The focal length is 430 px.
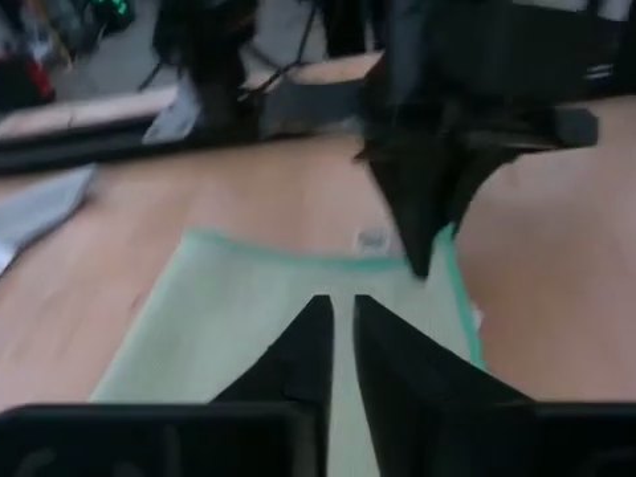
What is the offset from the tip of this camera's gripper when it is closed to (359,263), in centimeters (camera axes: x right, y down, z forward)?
(2.0, -0.4, 17.2)

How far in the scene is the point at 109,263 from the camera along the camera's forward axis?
0.330 m

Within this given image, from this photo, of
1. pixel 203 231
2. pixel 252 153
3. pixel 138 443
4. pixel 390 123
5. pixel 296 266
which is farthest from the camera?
pixel 252 153

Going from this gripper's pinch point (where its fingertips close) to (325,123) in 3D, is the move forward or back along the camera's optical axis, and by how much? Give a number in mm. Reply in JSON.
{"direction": "forward", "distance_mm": 86}

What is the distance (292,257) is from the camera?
0.296 meters

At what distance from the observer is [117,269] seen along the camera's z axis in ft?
1.053

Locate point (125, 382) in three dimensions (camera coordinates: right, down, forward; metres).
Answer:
(-0.113, 0.084, 0.246)

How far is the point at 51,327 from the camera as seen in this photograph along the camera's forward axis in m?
0.289

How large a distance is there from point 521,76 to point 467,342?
0.428ft

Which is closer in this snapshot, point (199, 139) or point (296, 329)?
point (296, 329)

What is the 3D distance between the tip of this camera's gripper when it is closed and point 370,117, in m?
0.129

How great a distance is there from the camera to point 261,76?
0.431 meters

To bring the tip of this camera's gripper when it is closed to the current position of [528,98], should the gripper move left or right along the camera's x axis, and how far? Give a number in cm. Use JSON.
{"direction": "right", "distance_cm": 7.8}

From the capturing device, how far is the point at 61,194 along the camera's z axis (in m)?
0.387

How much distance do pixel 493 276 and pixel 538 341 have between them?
0.047 m

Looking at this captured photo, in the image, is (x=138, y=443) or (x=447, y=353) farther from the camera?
(x=447, y=353)

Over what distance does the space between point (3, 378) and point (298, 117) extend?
0.251 meters

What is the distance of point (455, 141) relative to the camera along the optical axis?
8.67 inches

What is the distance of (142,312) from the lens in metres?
0.285

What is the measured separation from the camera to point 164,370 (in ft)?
0.810

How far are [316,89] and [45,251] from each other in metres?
0.292

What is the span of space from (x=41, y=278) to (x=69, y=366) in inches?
4.12

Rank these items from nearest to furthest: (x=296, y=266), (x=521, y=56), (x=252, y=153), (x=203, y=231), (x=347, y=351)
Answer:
1. (x=521, y=56)
2. (x=347, y=351)
3. (x=296, y=266)
4. (x=203, y=231)
5. (x=252, y=153)

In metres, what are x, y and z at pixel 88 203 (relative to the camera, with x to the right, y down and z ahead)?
(-0.220, -0.034, 0.402)

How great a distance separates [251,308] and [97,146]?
0.985ft

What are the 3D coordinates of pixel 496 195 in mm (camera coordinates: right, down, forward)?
(125, -30, 306)
